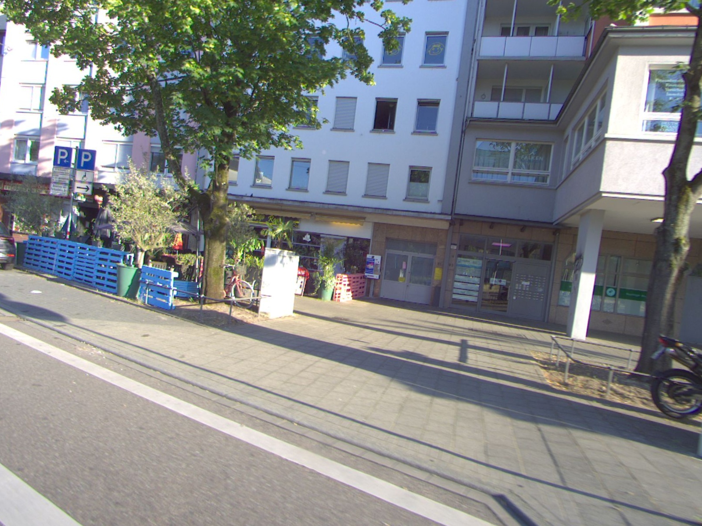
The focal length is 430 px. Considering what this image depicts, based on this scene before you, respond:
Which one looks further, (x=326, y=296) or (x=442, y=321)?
(x=326, y=296)

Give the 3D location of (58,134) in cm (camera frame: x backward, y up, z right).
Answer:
(-2525, 714, -1695)

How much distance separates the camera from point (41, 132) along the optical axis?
2550cm

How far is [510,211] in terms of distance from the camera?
1858cm

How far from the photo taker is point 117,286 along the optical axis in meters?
10.4

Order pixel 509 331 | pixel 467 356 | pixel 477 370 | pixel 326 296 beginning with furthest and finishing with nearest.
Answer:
1. pixel 326 296
2. pixel 509 331
3. pixel 467 356
4. pixel 477 370

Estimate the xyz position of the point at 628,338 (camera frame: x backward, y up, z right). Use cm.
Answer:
(-1586, -267, 1020)

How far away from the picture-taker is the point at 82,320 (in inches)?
297

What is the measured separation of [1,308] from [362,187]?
49.0 ft

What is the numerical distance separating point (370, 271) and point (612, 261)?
10.2 meters

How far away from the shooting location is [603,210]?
1345cm

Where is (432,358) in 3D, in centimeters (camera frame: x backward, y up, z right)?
(-791, -169, 150)

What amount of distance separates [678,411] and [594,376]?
7.94 ft

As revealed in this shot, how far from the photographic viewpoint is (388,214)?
18.9 m

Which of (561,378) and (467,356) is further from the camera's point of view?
(467,356)

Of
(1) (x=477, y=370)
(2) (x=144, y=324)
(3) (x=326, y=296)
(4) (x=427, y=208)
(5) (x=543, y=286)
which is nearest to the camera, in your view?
(1) (x=477, y=370)

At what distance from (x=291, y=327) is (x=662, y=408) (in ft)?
21.9

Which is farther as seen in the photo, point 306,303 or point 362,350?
point 306,303

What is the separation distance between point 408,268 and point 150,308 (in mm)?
12943

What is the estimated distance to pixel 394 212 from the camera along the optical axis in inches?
735

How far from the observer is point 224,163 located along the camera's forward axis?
10.2 metres

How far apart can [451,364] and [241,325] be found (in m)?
4.25

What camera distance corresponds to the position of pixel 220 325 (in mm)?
8629
